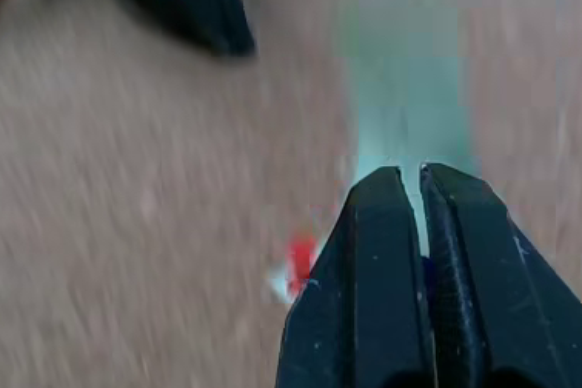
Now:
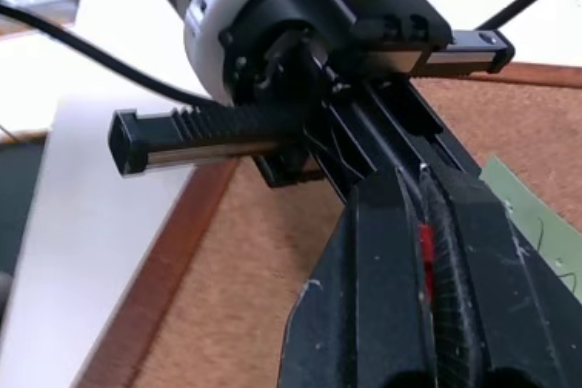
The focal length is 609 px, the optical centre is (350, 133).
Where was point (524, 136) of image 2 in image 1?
out of view
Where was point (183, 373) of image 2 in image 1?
out of view
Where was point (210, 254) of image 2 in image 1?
[5, 24]
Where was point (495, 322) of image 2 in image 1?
on the gripper
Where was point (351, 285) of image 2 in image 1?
on the gripper
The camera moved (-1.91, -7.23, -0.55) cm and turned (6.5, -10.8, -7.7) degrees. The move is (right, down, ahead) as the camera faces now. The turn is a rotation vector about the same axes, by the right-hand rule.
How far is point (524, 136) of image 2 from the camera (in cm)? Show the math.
Same point in image 1: out of view, so can't triangulate
Estimated depth ≈ 28.3 cm
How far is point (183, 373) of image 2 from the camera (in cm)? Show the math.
Same point in image 1: out of view, so can't triangulate
Estimated depth ≈ 19.5 cm
